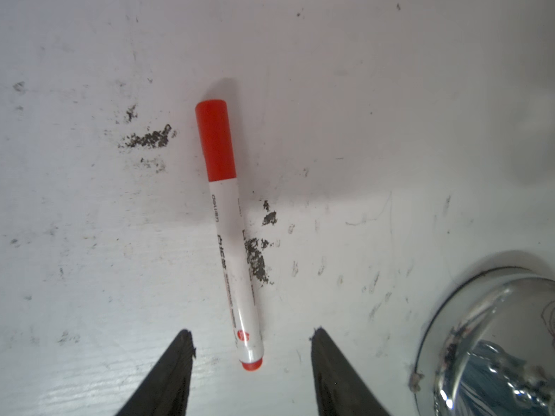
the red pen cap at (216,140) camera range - 12.0cm
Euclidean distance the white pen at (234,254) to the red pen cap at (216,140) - 5.9cm
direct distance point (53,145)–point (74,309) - 8.4cm
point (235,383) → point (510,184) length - 23.7cm
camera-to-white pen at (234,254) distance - 13.1cm
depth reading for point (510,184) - 19.4cm
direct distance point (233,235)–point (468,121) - 17.7cm
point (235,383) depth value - 15.3cm
